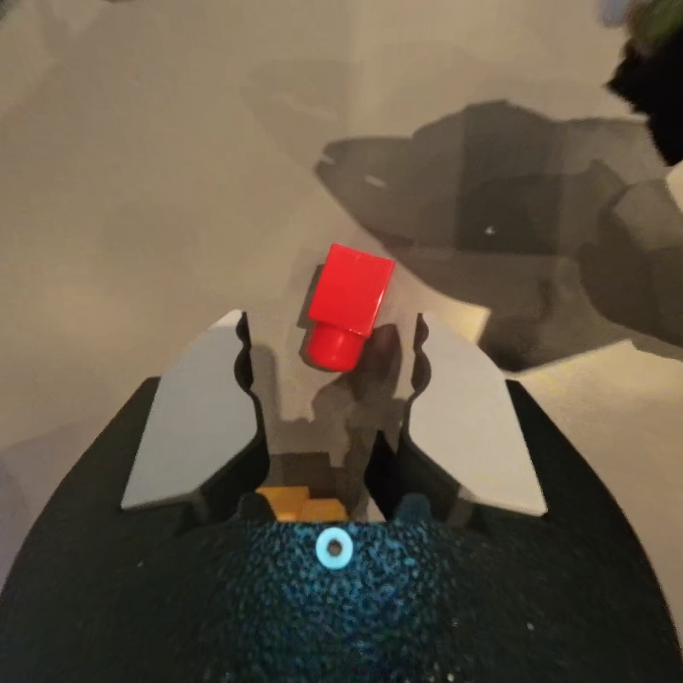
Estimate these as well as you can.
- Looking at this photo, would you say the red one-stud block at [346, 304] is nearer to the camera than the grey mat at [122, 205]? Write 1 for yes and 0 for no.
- 1
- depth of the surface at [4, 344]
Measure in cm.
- Around 19.5 cm.
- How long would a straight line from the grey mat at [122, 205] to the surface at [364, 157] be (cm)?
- Around 15.7 cm.
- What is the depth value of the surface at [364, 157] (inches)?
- Around 7.1 in.
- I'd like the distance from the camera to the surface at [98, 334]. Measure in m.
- Around 0.190 m.
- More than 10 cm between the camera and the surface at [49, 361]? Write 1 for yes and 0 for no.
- 1
